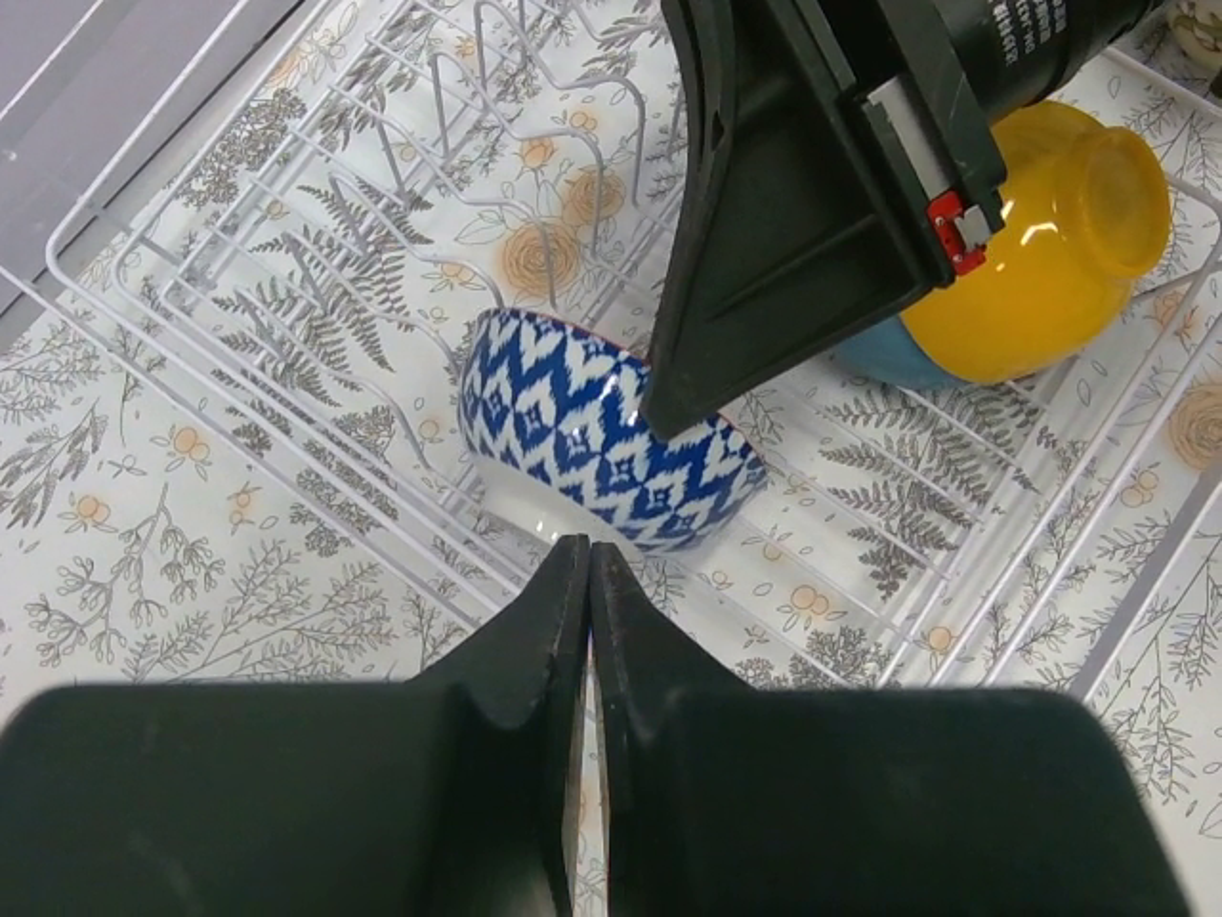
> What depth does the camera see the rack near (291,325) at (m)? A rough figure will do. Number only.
0.37
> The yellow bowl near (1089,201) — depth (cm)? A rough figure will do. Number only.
25
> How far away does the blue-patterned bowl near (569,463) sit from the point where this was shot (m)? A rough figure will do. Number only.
0.22
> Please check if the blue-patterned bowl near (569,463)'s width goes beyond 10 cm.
no
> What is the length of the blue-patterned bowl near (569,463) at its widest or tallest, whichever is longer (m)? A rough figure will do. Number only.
0.10
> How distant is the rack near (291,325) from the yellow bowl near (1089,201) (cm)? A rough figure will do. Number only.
34
